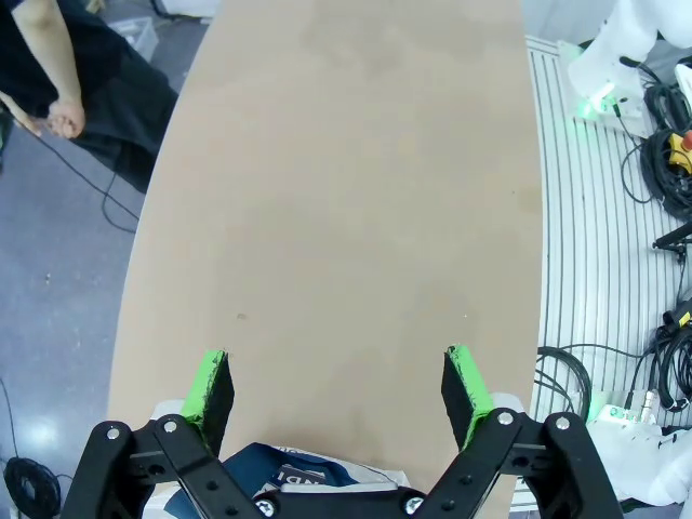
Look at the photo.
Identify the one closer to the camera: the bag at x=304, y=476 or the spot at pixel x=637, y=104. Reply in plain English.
Between the bag at x=304, y=476 and the spot at pixel x=637, y=104, the one more in the foreground is the bag at x=304, y=476.
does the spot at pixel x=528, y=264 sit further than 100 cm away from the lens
no
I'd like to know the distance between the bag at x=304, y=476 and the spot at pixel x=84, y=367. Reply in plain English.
Straight-line distance, the bag at x=304, y=476 to the spot at pixel x=84, y=367: 157.7 cm.
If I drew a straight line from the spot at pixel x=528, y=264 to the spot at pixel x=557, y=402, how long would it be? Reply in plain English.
From the spot at pixel x=528, y=264 to the spot at pixel x=557, y=402 it is 30.3 cm.
